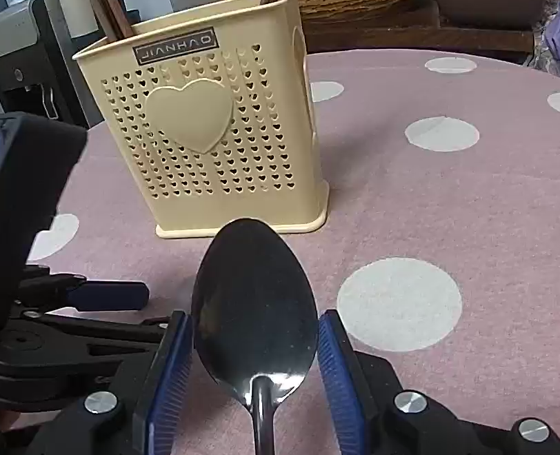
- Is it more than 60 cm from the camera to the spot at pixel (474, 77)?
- no
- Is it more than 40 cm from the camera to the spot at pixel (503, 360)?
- no
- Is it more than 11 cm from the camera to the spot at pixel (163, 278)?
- yes
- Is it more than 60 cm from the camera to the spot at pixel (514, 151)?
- no
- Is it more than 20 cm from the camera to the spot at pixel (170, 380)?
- no
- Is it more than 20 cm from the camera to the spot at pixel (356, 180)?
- yes
